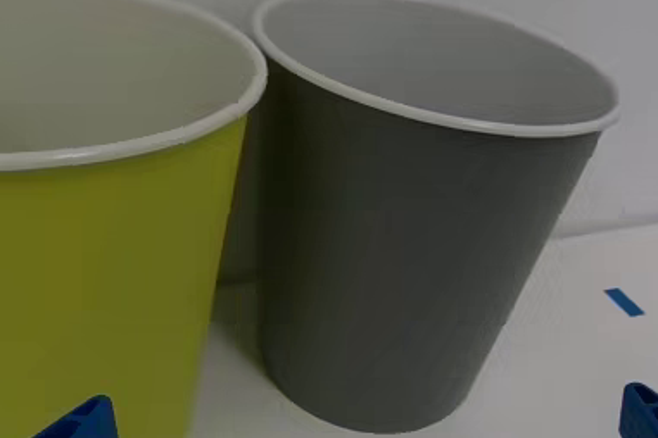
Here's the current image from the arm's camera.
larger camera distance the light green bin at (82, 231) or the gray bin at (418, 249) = the gray bin
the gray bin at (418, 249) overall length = 27.9 cm
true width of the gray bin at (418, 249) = 17.1 cm
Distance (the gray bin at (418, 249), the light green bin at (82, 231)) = 16.6 cm
